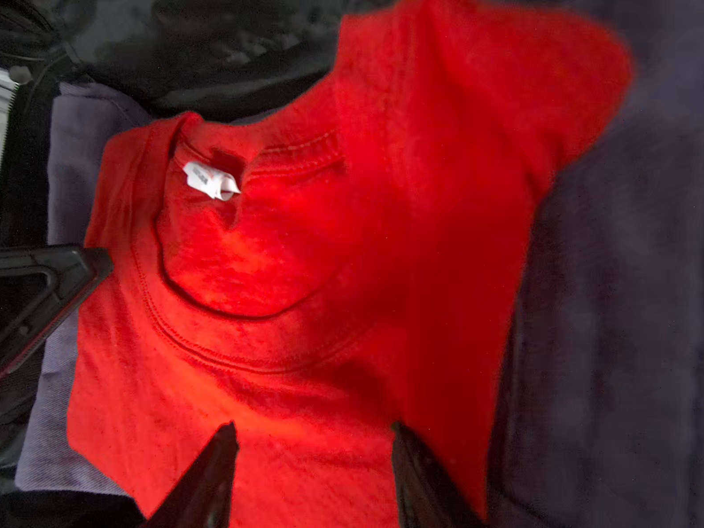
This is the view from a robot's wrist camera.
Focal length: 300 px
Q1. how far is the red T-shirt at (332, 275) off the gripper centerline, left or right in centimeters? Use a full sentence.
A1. For the fingers to line up with the red T-shirt at (332, 275), the hand should shift 0.9 cm to the right.

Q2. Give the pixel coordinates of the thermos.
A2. I can't tell, because I don't see any thermos.

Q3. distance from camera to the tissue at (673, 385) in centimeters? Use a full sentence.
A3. This image doesn't seem to have a tissue in it.

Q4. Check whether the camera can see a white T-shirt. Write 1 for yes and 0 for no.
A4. 0

